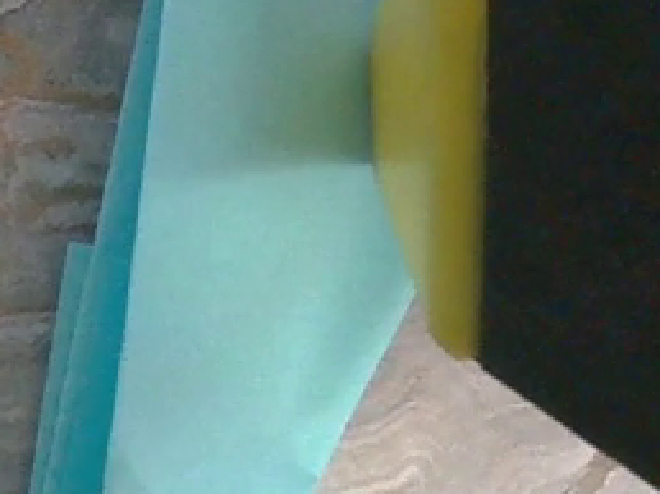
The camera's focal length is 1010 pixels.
which of the paper at [241, 346] and the point at [574, 449] does the camera see from farther away
Answer:
The point at [574, 449] is the farther one.
What distance is the point at [405, 29] from the camera at (inches)?
Answer:
It's 3.2 inches away.
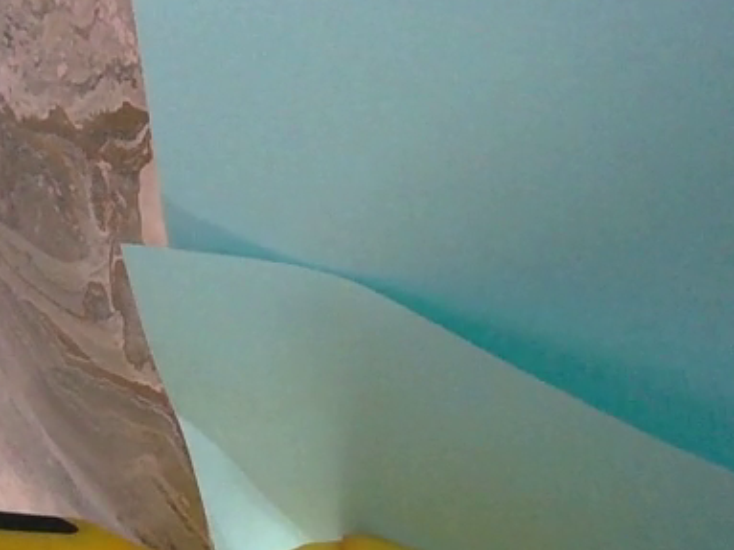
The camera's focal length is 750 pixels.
which of the point at [420, 457] and the paper at [531, 64] does the camera see from farther away
Answer:
The point at [420, 457] is the farther one.
What distance is the point at [18, 535] from the camera at (inches)?
Answer:
It's 4.7 inches away.
